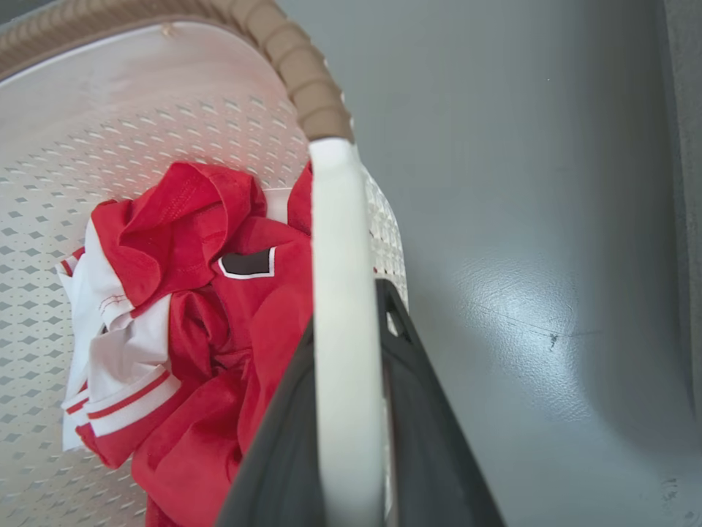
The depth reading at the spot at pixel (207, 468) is 16 cm.
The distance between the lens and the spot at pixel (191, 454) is 16 cm.
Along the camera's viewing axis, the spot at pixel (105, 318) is 20 cm out.
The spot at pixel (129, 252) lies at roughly 20 cm from the camera.
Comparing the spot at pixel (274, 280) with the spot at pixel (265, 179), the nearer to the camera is the spot at pixel (274, 280).
